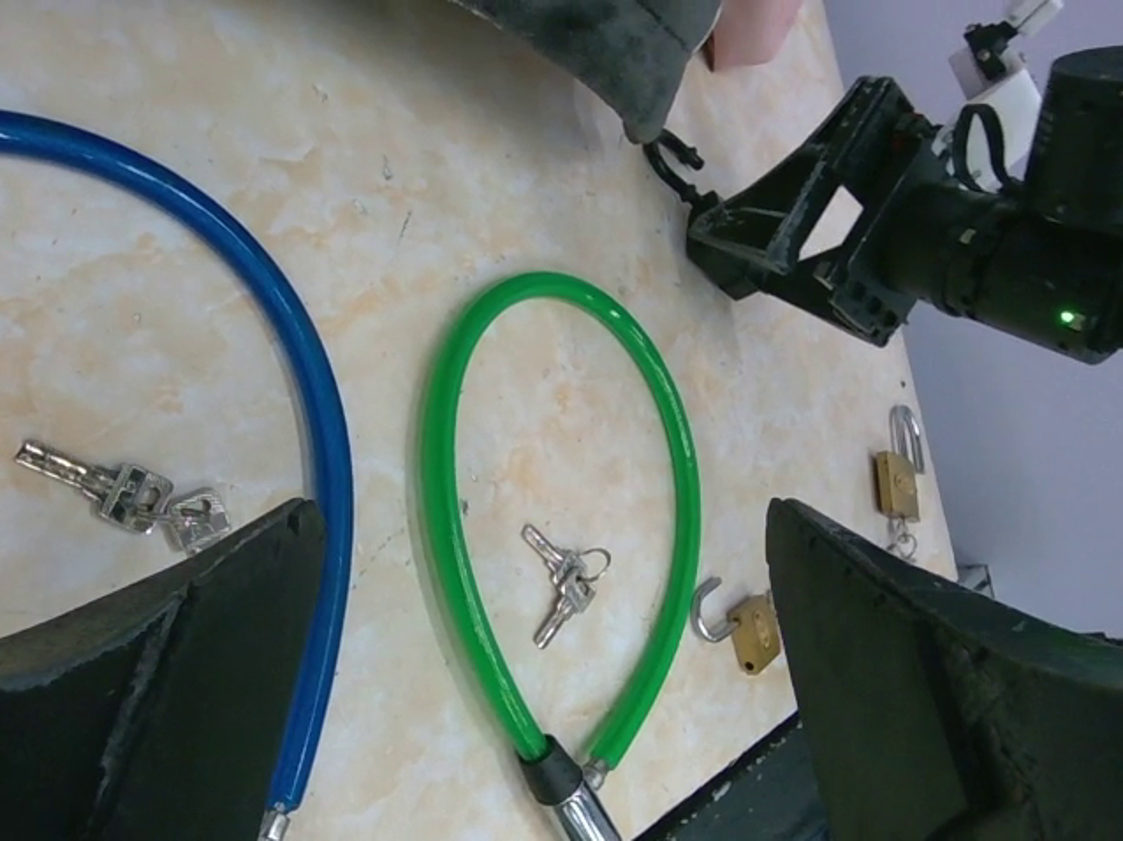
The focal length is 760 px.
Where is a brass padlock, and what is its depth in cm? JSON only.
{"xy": [757, 625], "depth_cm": 43.5}
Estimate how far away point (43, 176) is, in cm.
22.4
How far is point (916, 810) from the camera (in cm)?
8.9
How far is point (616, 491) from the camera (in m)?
0.39
